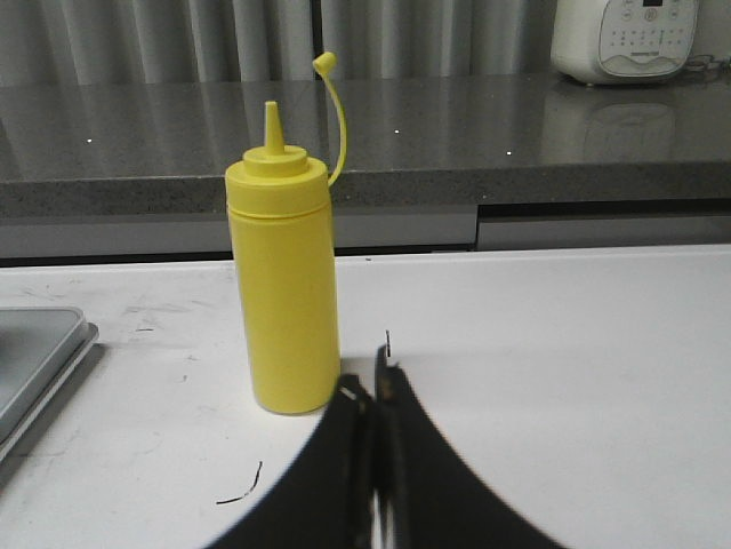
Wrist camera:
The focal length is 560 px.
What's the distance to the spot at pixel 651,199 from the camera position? It's roughly 23.3 inches from the lens.
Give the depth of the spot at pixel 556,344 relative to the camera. About 17.5 inches.
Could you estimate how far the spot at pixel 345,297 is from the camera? I'd say 20.5 inches.
